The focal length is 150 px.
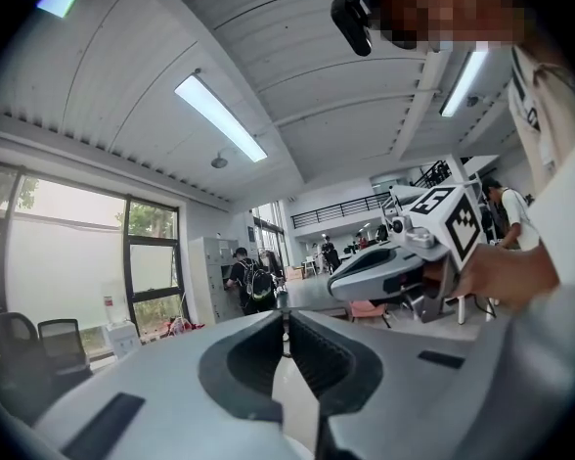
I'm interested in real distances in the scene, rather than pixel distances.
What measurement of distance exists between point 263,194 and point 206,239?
159.2 centimetres

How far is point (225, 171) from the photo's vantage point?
2.329 metres

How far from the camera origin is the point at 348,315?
7.328 feet

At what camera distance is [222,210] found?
3351 mm

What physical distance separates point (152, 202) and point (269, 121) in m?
2.310

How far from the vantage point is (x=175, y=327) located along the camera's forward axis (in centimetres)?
163.6

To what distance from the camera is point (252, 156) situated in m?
1.649

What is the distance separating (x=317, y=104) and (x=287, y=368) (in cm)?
318.4

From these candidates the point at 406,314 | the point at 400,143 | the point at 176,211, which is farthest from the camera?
the point at 176,211

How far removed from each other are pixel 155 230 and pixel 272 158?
232.5 centimetres

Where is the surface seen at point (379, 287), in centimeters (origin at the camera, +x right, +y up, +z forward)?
(9.7, -5.9, 13.3)

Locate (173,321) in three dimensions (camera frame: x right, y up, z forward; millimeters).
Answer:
(-1785, -1418, 1695)

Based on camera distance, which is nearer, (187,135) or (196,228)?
(187,135)

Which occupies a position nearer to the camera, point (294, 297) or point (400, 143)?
point (400, 143)

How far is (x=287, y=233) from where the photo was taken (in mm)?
5403

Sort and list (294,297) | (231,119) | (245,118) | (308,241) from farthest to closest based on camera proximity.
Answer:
(308,241) > (294,297) > (245,118) > (231,119)

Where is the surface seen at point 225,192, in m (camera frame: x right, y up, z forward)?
(-1.339, 0.827, 2.995)

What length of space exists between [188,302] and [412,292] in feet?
9.626

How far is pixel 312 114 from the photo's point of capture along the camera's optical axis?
153.6cm

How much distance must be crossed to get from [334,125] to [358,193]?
3.768 meters

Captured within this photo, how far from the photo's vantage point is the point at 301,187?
9.722 feet

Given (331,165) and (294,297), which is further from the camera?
(294,297)

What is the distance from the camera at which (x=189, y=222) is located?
7.839ft
